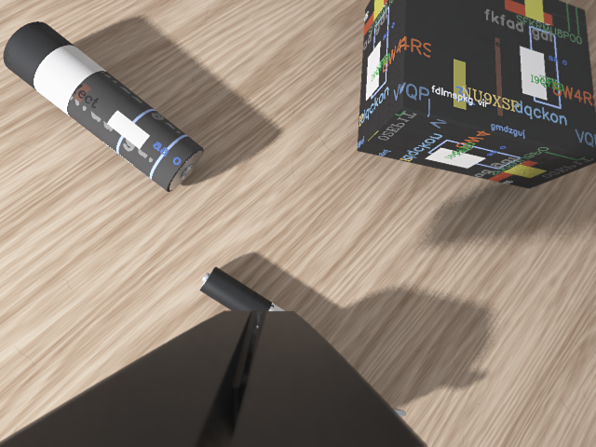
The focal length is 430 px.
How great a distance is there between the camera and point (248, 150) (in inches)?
7.19

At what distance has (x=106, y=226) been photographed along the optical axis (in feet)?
0.525

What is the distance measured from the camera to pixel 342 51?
0.682 ft

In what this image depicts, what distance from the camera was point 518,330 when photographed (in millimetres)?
199

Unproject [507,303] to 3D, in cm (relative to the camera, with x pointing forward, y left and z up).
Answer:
(20.1, -9.9, -3.8)

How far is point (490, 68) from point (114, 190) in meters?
0.158

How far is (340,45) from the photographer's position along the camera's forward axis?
0.209m

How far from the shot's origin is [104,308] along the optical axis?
0.154 metres

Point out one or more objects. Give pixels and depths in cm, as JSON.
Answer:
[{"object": "box", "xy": [479, 88], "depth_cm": 17.2}, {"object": "battery", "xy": [234, 293], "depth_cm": 15.7}]

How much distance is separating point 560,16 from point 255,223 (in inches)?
6.67

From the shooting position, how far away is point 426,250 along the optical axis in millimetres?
195

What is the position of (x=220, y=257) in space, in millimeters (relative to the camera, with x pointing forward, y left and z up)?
(169, 30, -13)

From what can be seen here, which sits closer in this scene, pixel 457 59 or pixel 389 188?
pixel 457 59

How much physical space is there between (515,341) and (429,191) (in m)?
0.080

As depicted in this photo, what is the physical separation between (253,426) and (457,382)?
153mm

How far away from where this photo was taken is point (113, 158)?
16.6cm
